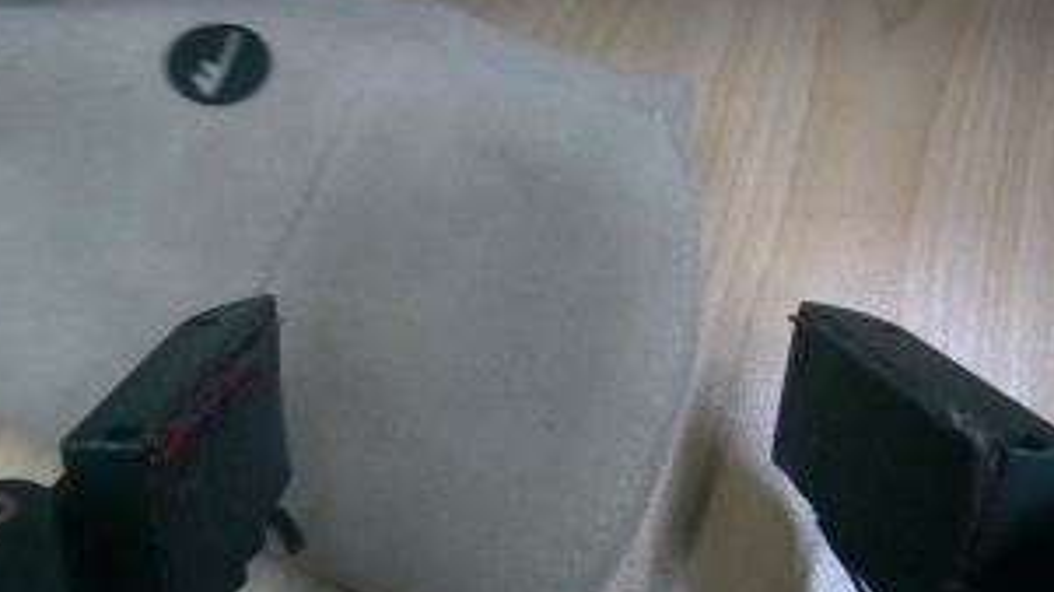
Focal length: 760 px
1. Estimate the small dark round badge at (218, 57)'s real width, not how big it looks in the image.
1.4 centimeters
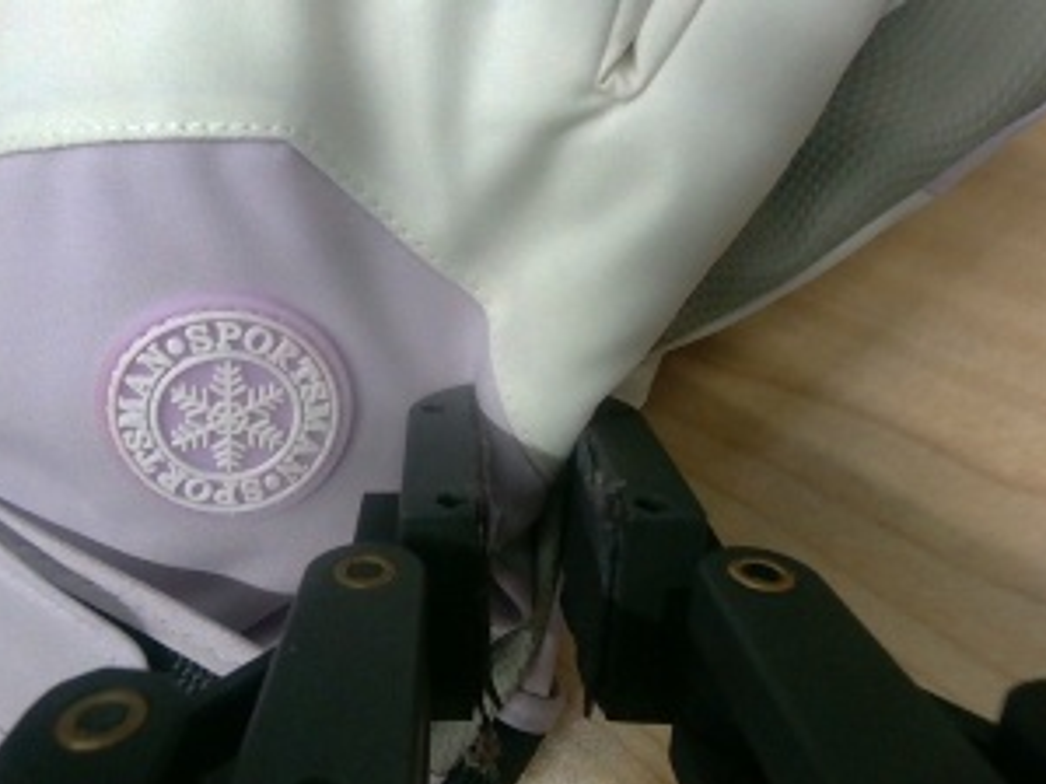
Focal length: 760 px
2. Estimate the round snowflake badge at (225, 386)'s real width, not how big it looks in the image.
2.7 centimeters
